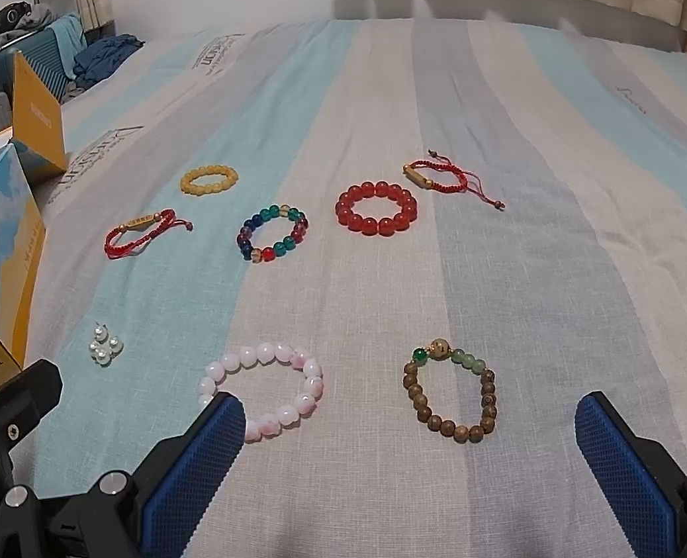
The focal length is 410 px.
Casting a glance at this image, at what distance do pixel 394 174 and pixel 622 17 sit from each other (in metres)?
1.244

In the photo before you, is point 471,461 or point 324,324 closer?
point 471,461

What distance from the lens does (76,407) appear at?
0.233 m

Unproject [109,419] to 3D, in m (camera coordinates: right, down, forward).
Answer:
(-0.159, 0.089, 0.227)

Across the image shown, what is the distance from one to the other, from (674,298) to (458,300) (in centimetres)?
18.9

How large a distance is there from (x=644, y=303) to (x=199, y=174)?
1.537 ft

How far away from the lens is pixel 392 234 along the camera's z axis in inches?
13.05

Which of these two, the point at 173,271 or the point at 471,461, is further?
the point at 173,271

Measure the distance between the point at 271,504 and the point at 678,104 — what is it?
105.9 centimetres

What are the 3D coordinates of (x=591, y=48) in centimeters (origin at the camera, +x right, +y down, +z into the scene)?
(66.1, -66.2, 85.4)

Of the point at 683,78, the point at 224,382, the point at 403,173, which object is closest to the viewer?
the point at 224,382

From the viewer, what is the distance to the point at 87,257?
0.345m

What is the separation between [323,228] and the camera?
0.345 metres

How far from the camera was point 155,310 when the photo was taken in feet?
0.960

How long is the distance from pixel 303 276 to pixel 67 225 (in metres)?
0.318

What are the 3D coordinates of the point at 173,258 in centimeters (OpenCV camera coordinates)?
(-14.8, -1.8, 33.2)

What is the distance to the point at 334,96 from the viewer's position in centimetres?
62.5

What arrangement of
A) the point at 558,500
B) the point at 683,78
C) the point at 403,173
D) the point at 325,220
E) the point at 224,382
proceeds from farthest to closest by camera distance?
the point at 683,78, the point at 403,173, the point at 325,220, the point at 224,382, the point at 558,500

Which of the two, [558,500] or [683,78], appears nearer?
[558,500]

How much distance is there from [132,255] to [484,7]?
1225mm

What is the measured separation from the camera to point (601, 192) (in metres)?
0.368

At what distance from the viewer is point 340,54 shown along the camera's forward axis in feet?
2.730

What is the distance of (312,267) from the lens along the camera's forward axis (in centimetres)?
31.2
